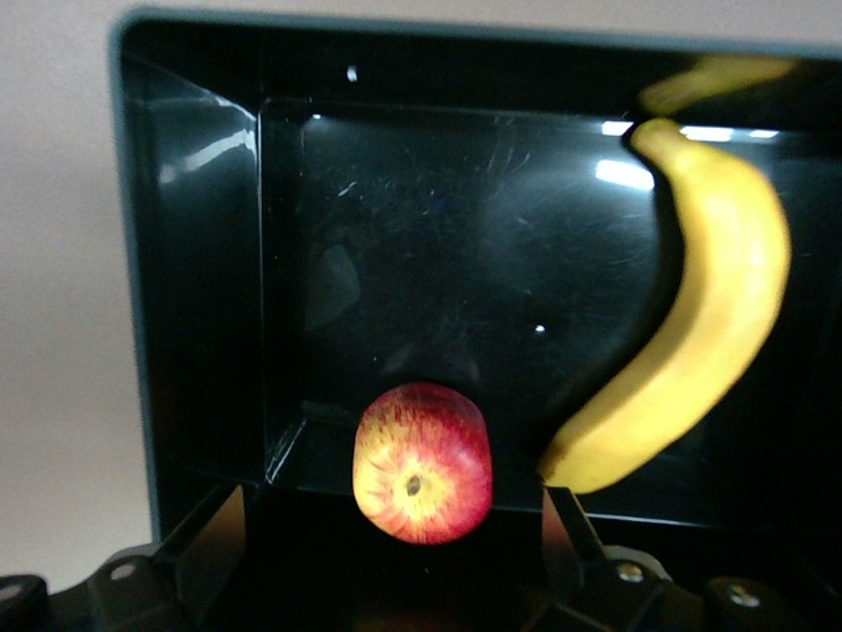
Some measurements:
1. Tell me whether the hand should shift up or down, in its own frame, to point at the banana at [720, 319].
You'd move up.
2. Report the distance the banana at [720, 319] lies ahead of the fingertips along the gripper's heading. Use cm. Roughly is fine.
7 cm in the pointing direction.
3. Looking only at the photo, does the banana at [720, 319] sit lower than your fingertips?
No.
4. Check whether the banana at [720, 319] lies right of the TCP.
Yes.
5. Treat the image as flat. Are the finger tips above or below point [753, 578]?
In the image, the finger tips are above point [753, 578].
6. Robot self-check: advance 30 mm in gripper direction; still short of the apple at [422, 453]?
Yes.
